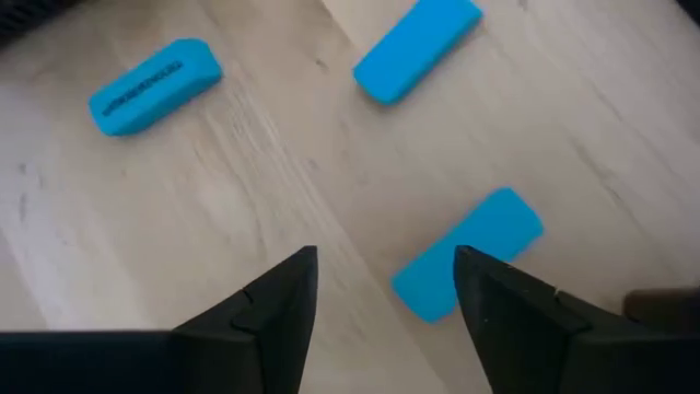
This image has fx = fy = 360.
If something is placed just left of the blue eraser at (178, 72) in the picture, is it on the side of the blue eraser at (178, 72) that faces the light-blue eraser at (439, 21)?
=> No.
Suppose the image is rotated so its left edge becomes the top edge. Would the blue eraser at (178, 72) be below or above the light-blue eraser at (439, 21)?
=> Above.
